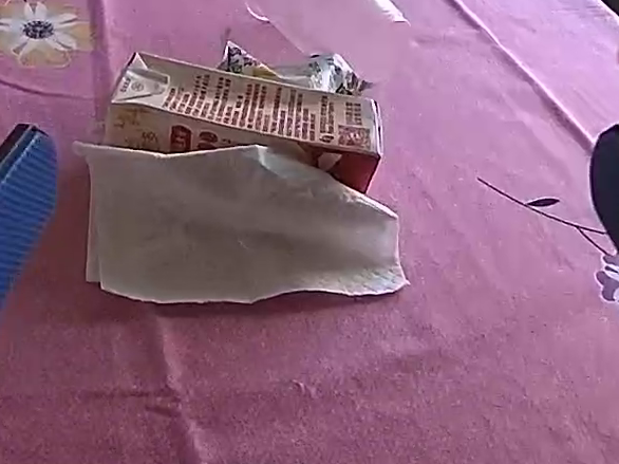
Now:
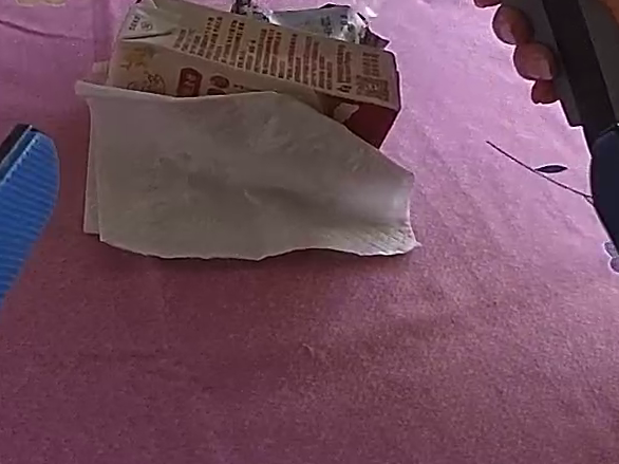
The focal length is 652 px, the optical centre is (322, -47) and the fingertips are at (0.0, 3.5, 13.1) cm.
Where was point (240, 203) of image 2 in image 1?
[232, 250]
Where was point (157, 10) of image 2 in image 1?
[149, 71]
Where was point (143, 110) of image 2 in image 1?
[137, 166]
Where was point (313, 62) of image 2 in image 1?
[297, 115]
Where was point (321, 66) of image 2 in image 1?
[305, 117]
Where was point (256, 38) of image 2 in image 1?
[242, 94]
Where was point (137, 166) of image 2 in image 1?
[135, 217]
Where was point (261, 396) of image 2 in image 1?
[253, 430]
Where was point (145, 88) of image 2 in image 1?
[139, 145]
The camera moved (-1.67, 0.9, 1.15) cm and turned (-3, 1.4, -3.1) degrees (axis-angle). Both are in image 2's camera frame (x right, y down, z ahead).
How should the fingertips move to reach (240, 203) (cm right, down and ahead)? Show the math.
Same point in image 1: (232, 250)
Lens distortion: too large to triangulate
Depth ≈ 23.9 cm
Right of the camera ≈ -3.2 cm
Down from the camera ≈ 9.8 cm
From the fingertips = (right, down, depth) − fingertips = (-3.2, 9.8, 23.9) − (0.0, 3.5, 13.1) = (-3.2, 6.3, 10.8) cm
Would closing now pinch that exact spot? no
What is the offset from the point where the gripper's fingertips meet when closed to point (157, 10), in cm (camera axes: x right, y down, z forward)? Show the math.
Same point in image 1: (149, 71)
Lens distortion: too large to triangulate
Depth ≈ 25.8 cm
Right of the camera ≈ -6.7 cm
Down from the camera ≈ 2.3 cm
From the fingertips = (right, down, depth) − fingertips = (-6.7, 2.3, 25.8) − (0.0, 3.5, 13.1) = (-6.7, -1.2, 12.7) cm
Would closing now pinch that exact spot? no
